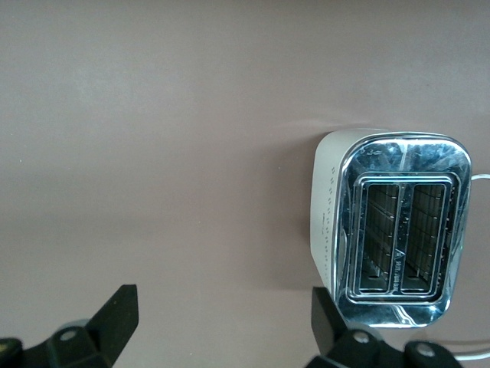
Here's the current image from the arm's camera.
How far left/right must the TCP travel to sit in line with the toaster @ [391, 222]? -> 7.4 inches to the right.
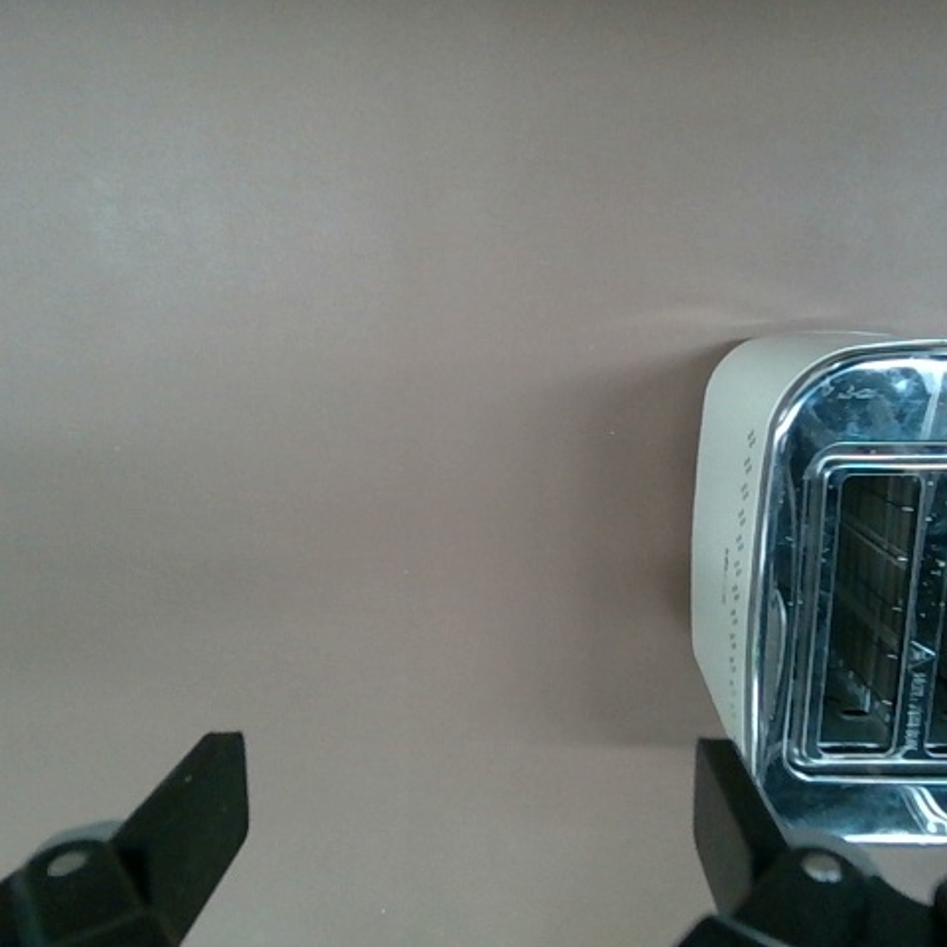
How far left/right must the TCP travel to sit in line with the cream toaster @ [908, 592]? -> 7.5 inches to the right.
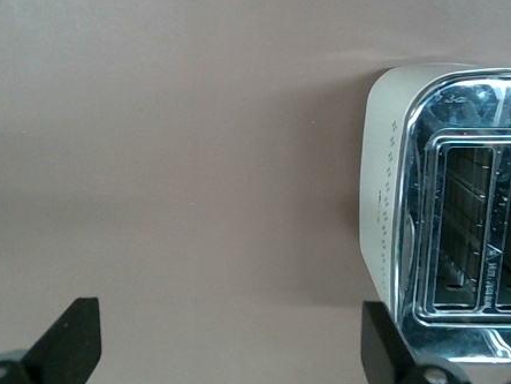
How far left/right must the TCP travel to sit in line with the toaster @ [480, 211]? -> 7.4 inches to the right.
